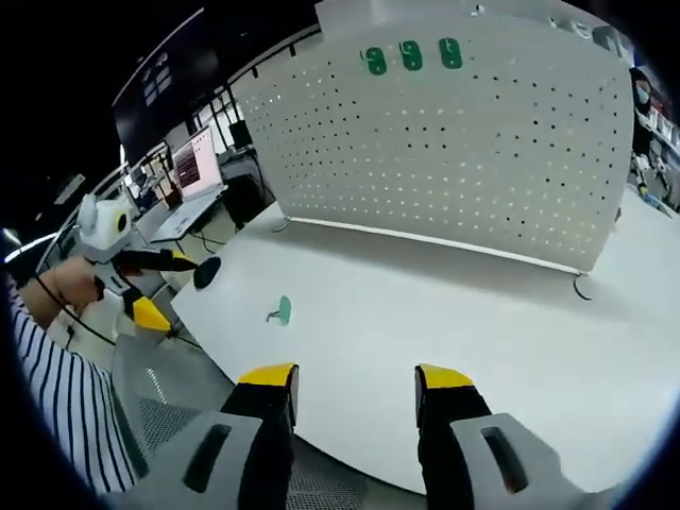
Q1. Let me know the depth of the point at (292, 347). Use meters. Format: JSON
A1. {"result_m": 0.297}

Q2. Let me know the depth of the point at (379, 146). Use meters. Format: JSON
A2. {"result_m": 0.317}

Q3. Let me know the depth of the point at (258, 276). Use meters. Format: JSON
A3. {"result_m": 0.435}

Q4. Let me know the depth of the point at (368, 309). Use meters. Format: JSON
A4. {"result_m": 0.319}

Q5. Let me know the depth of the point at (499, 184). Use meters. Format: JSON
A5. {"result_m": 0.255}

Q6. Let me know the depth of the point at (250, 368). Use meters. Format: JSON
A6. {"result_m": 0.280}

